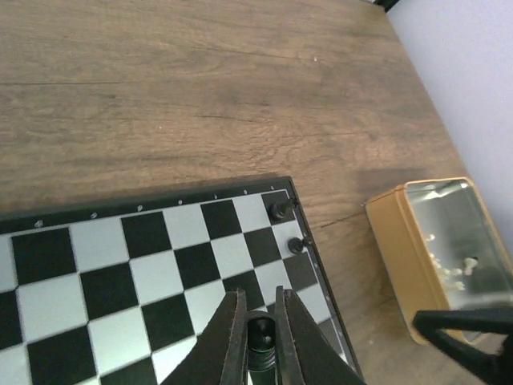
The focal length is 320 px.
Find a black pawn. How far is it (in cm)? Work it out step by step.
Location: (296, 244)
Edge pixels: (288, 246), (308, 244)
Size in the image = sqrt((308 - 288)^2 + (246 - 244)^2) = 20 px
Actual size: about 1.9 cm
Depth = focal length * actual size / size in the image = 320 * 1.9 / 20 = 30.4 cm
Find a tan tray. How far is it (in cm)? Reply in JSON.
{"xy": [434, 226], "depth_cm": 46.2}
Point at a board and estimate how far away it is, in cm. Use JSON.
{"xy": [113, 286], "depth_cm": 20.6}
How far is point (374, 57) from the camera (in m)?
0.568
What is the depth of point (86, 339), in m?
0.189
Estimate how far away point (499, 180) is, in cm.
59.9
